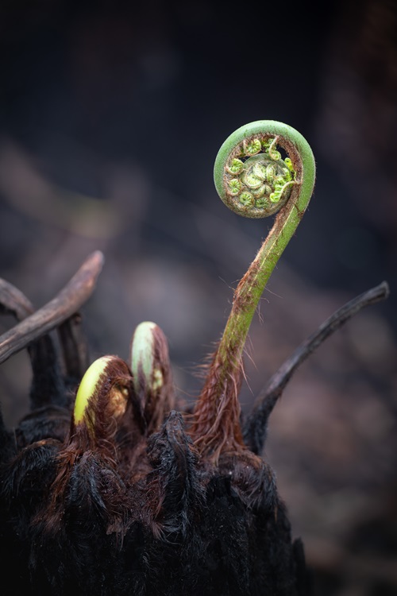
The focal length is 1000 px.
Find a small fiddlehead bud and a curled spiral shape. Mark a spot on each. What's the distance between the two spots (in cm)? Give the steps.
Small fiddlehead bud: pixel (253, 199), depth: about 44.6 cm
Curled spiral shape: pixel (262, 168), depth: about 44.4 cm
Offset in the image plane: about 1.4 cm
Depth offset = 44.6 - 44.4 = 0.2 cm
Straight-line distance = sqrt(offset in the image plane^2 + depth offset^2) = sqrt(1.4^2 + 0.2^2) = 1.4 cm
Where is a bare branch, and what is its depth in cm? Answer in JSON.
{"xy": [296, 359], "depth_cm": 52.1}
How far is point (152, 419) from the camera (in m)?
0.503
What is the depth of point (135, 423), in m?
0.497
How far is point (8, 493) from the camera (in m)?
0.461
